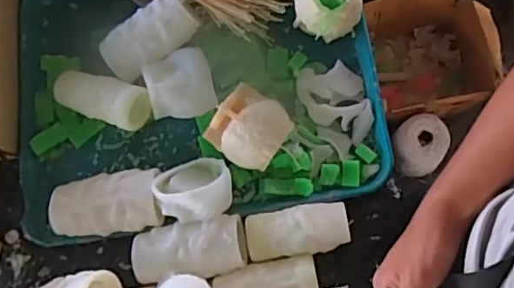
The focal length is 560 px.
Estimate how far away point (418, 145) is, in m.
1.22
